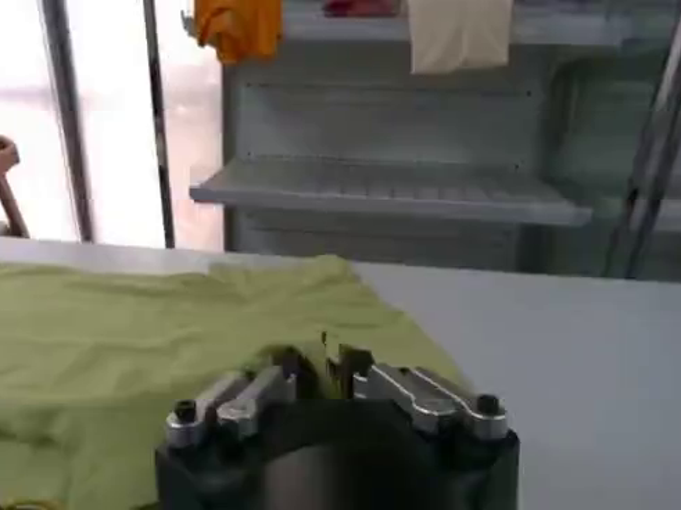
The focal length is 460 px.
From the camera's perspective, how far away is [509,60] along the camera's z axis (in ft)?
4.161

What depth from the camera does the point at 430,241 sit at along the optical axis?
143.8cm

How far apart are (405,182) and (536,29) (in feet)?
1.385

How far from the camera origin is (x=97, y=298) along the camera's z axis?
0.416m

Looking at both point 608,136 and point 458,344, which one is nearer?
point 458,344

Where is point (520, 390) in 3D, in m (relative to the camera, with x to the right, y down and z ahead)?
(0.125, 0.094, 0.325)

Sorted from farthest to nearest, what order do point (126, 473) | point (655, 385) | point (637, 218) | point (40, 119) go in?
point (40, 119) → point (637, 218) → point (655, 385) → point (126, 473)

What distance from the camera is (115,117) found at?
163.9cm

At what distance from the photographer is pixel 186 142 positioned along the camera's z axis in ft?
5.353

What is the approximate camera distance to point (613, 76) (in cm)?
120.2

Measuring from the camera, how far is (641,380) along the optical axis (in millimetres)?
344

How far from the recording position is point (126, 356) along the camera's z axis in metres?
0.333

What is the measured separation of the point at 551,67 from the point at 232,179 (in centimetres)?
89.6

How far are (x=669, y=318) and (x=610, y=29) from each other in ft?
2.407

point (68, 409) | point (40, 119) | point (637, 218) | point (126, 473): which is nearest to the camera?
point (126, 473)

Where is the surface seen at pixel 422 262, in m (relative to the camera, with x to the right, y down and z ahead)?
(0.254, 0.025, 1.465)

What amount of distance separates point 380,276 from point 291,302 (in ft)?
0.376

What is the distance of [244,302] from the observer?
1.381 ft

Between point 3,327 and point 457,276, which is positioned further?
point 457,276

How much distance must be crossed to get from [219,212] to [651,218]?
1.272 meters

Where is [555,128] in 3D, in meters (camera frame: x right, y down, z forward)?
(0.584, -0.345, 1.294)

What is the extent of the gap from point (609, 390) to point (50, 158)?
6.530 feet

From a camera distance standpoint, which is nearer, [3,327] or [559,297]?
[3,327]
